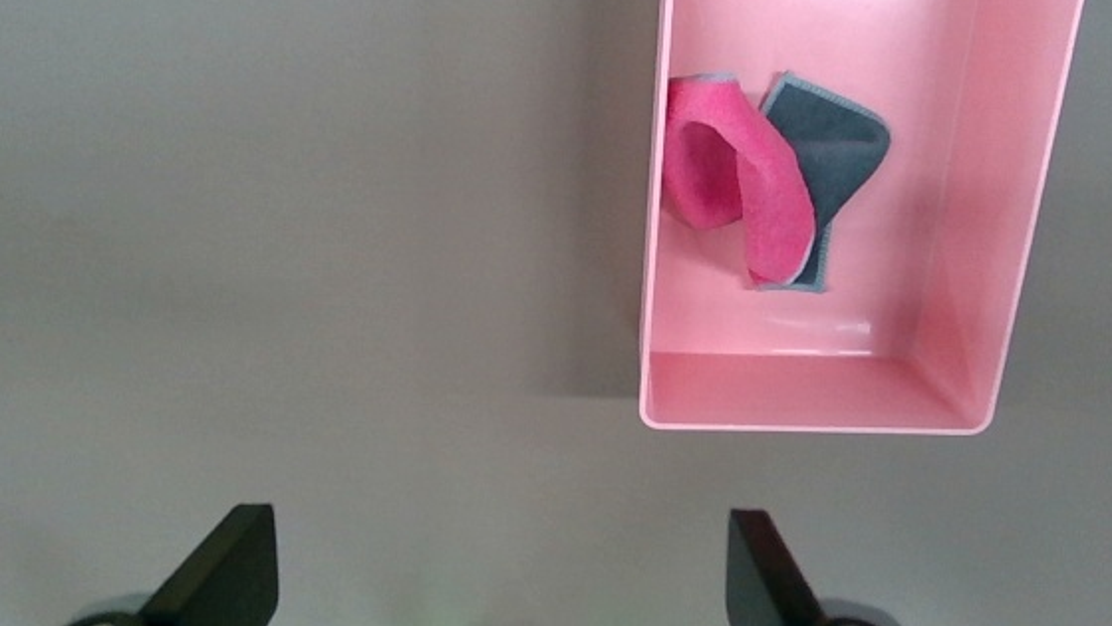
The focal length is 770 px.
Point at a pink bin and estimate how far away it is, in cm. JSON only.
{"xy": [942, 26], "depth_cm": 53.7}
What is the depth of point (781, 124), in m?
0.552
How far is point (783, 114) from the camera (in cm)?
55.0
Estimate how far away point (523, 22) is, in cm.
53.8
